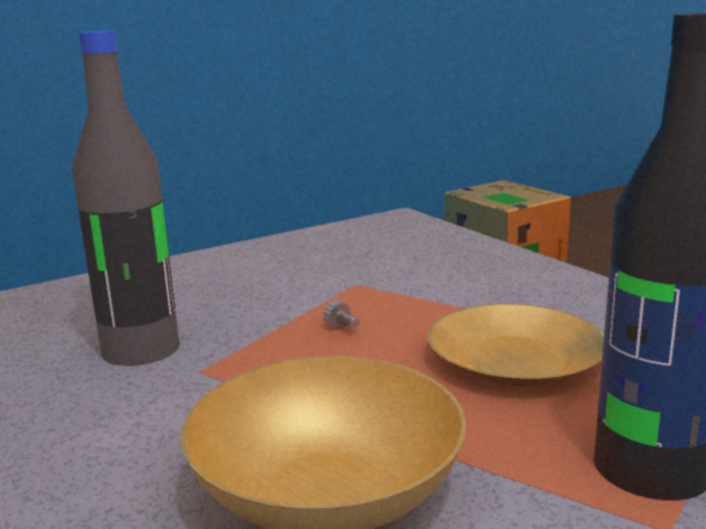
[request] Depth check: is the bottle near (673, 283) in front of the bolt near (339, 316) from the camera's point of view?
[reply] Yes.
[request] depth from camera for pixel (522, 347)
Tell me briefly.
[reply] Around 0.712 metres.
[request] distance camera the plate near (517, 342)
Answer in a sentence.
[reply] That's 0.723 metres.
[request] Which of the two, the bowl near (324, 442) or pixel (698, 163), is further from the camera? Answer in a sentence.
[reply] The bowl near (324, 442) is deeper.
